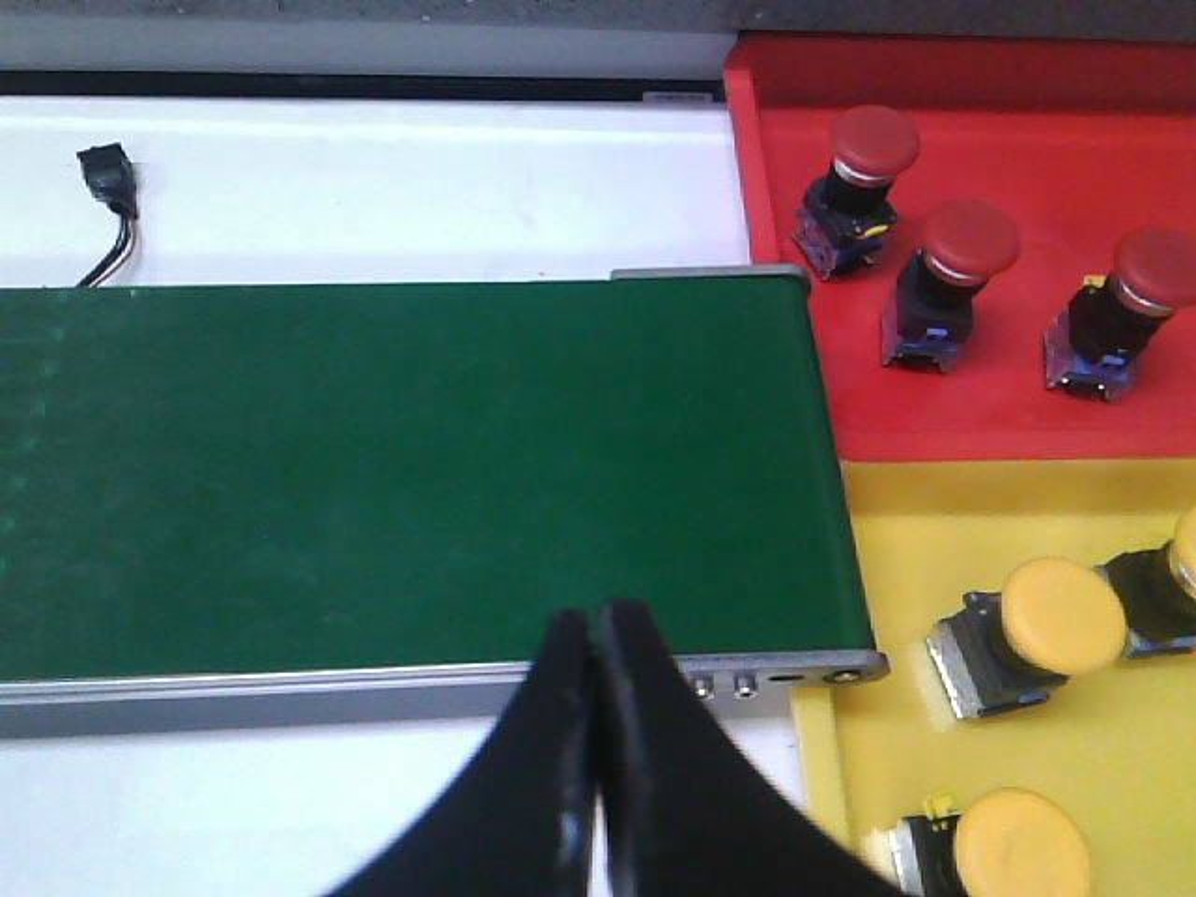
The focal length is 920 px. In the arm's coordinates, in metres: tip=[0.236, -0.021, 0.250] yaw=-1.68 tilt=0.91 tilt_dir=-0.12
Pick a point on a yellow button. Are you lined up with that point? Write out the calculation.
Yellow button: at (1060, 612)
Where the gripper would land if lowered straight down: (602, 884)
Offset right in the image ≈ 0.144 m
Offset up in the image ≈ 0.069 m
Image right, in the arm's axes = (cos(yaw), sin(yaw)) = (cos(-1.68), sin(-1.68)) = (-0.109, -0.994)
Image up, in the arm's axes = (-sin(yaw), cos(yaw)) = (0.994, -0.109)
Move = offset right × image right + offset up × image up = 0.144 × (-0.109, -0.994) + 0.069 × (0.994, -0.109) = (0.053, -0.151) m
Target = tip + move = (0.236, -0.021) + (0.053, -0.151) = (0.289, -0.172) m
Length of the move = √(0.053² + (-0.151)²) = 0.160 m
Lined up (within 0.02 m)? 0.160 ≥ 0.02, so no
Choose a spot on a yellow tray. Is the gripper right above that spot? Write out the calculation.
Yellow tray: at (1107, 748)
Where the gripper would land if lowered straight down: (602, 884)
Offset right in the image ≈ 0.187 m
Offset up in the image ≈ 0.045 m
Image right, in the arm's axes = (cos(yaw), sin(yaw)) = (cos(-1.68), sin(-1.68)) = (-0.109, -0.994)
Image up, in the arm's axes = (-sin(yaw), cos(yaw)) = (0.994, -0.109)
Move = offset right × image right + offset up × image up = 0.187 × (-0.109, -0.994) + 0.045 × (0.994, -0.109) = (0.024, -0.191) m
Target = tip + move = (0.236, -0.021) + (0.024, -0.191) = (0.260, -0.212) m
Length of the move = √(0.024² + (-0.191)²) = 0.193 m
Lined up (within 0.02 m)? 0.193 ≥ 0.02, so no
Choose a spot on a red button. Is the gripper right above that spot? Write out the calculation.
Red button: at (873, 139)
Where the gripper would land if lowered straight down: (602, 884)
Offset right in the image ≈ 0.117 m
Offset up in the image ≈ 0.273 m
Image right, in the arm's axes = (cos(yaw), sin(yaw)) = (cos(-1.68), sin(-1.68)) = (-0.109, -0.994)
Image up, in the arm's axes = (-sin(yaw), cos(yaw)) = (0.994, -0.109)
Move = offset right × image right + offset up × image up = 0.117 × (-0.109, -0.994) + 0.273 × (0.994, -0.109) = (0.259, -0.146) m
Target = tip + move = (0.236, -0.021) + (0.259, -0.146) = (0.495, -0.167) m
Length of the move = √(0.259² + (-0.146)²) = 0.297 m
Lined up (within 0.02 m)? 0.297 ≥ 0.02, so no
